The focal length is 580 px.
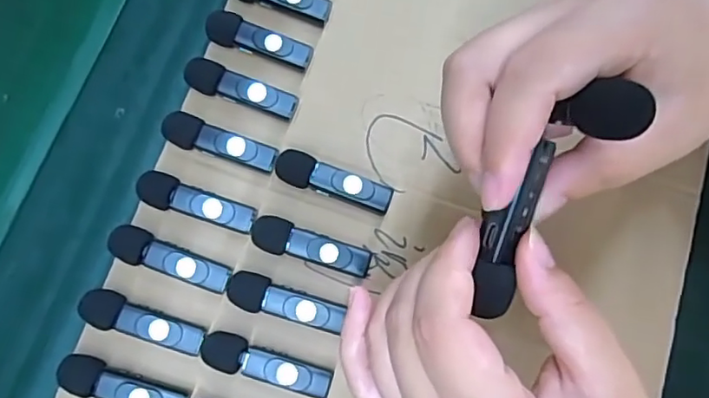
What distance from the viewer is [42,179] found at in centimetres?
32.4

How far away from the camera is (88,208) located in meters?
0.32

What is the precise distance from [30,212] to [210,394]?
0.14m

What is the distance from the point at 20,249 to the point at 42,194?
0.03m

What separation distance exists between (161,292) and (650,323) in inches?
10.50

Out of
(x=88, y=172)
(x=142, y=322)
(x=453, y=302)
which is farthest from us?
(x=88, y=172)

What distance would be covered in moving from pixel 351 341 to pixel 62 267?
6.97 inches

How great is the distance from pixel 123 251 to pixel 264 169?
85 mm

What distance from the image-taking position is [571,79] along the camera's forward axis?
0.18 metres

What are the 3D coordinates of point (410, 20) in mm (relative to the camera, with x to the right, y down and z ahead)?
(34, -109, 350)

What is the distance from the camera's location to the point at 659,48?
0.19m

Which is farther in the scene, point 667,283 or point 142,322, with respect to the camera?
point 667,283

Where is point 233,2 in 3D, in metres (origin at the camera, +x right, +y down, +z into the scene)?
(-0.073, -0.118, 0.342)

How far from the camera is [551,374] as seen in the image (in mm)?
197

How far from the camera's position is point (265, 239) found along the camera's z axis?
0.31 meters

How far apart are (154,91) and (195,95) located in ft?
0.10

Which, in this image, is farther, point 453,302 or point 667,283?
point 667,283

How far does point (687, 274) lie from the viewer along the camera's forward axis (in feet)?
1.07

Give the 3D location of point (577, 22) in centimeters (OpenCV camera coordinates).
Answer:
(7.1, -5.6, 18.6)

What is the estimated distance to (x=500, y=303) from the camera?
0.20 meters

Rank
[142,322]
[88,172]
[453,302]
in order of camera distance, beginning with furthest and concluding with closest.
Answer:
[88,172]
[142,322]
[453,302]

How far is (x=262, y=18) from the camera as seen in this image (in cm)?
34.4
